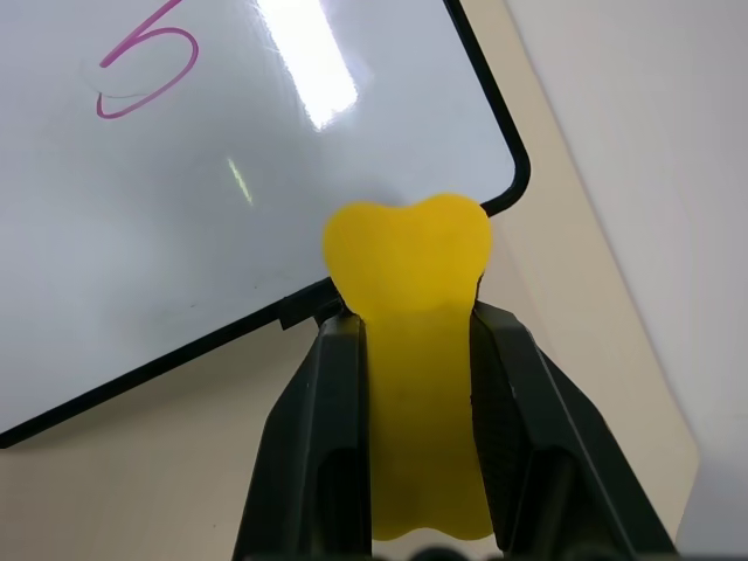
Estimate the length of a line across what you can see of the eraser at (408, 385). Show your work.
Actual size ~ 6.1 cm
Opposite edges: (406, 206), (411, 531)
Size in the image = sqrt((411 - 406)**2 + (531 - 206)**2) = 325 px
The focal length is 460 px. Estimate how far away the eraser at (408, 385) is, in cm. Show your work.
Distance from the camera = focal length * actual size / size in the image = 460 * 6.1 / 325 = 8.6 cm
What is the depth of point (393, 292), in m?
0.09
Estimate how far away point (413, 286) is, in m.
0.09
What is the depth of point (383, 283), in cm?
8.8
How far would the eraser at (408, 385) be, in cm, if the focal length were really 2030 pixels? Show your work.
Distance from the camera = focal length * actual size / size in the image = 2030 * 6.1 / 325 = 38.1 cm
